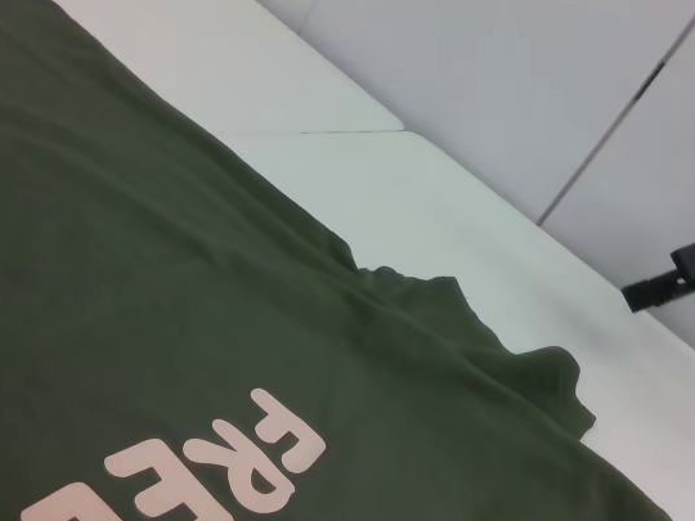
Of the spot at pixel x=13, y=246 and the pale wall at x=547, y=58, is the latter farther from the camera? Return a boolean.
true

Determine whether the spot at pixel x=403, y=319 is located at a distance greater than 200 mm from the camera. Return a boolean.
true

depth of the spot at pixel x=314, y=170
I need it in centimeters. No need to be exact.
66 cm

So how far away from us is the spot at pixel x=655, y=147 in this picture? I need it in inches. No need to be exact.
30 in

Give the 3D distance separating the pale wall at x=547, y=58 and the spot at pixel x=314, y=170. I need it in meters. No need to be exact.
0.31 m

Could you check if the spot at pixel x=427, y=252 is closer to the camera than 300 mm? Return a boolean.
false

